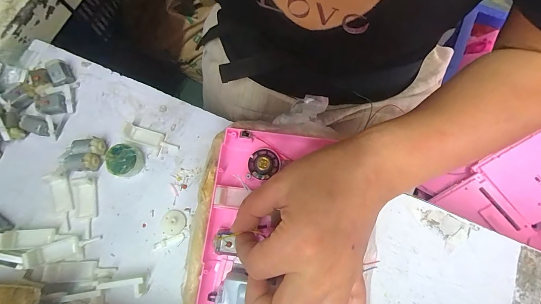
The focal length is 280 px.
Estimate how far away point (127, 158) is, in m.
0.282
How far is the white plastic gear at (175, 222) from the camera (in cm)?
28.0
